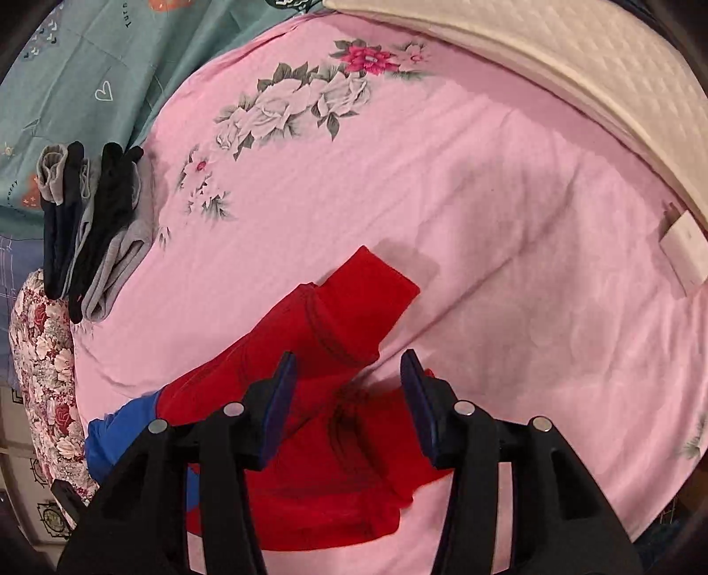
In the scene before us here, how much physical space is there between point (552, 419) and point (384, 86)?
1.044 ft

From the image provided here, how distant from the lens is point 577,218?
0.133 metres

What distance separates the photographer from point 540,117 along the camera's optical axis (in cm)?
16.2

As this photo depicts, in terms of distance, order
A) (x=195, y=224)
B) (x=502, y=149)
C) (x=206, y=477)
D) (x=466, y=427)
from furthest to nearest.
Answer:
(x=195, y=224) > (x=502, y=149) > (x=466, y=427) > (x=206, y=477)

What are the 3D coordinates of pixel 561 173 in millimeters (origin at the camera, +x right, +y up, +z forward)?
(160, 87, 146)

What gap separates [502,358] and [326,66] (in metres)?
0.359

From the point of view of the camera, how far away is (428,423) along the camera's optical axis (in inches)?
2.92

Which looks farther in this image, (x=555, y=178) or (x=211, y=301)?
(x=211, y=301)

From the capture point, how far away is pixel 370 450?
0.124m

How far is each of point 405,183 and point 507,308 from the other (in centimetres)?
11.5

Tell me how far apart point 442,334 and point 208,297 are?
0.208 metres

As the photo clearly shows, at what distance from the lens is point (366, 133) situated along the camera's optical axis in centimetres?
21.5

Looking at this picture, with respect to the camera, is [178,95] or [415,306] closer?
[415,306]

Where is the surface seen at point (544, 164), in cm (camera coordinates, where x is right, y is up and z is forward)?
(14.9, 9.6, 15.3)

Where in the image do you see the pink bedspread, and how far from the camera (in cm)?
(487,221), 16.1 cm

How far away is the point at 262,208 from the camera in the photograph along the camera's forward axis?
0.770ft

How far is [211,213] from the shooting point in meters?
0.262

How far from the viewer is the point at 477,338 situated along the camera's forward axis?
143mm
